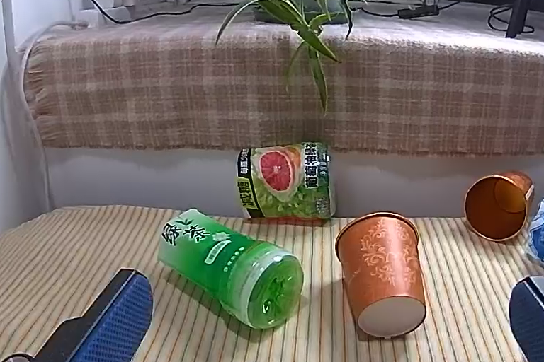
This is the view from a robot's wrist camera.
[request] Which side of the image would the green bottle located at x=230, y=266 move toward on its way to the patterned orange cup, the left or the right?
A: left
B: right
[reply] B
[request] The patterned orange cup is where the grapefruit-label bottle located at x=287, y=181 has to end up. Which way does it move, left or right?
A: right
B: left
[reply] A
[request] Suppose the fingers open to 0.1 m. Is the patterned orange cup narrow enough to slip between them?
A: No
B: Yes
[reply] B
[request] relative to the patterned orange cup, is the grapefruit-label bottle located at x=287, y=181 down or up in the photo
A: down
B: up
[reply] B
